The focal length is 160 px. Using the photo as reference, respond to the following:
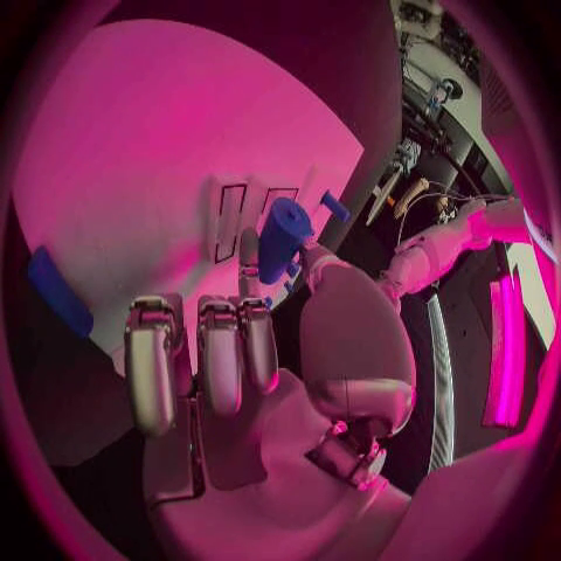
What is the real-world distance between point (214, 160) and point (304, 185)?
11.7cm

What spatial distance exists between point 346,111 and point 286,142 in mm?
99

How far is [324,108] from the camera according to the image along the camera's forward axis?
111mm

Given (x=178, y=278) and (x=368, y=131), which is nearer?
(x=178, y=278)

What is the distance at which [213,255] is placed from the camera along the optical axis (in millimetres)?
120

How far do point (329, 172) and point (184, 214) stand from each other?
0.189 m

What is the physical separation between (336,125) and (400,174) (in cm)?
145.8

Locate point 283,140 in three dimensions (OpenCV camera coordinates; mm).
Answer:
(5, -90, 109)

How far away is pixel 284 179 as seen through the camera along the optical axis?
14.1 centimetres

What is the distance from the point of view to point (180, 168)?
0.070m

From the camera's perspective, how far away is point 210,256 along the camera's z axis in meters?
0.126

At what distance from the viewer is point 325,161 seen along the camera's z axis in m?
0.171

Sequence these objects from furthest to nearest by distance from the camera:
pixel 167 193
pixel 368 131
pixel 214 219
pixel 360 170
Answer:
pixel 360 170
pixel 368 131
pixel 214 219
pixel 167 193

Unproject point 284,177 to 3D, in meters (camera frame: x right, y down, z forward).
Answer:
(0.007, -0.079, 0.139)

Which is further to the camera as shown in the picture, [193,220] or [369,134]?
[369,134]

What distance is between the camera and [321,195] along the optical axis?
0.716 feet

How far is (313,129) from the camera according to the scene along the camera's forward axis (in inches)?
4.80

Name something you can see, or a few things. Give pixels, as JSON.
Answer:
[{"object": "task board", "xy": [140, 164]}]
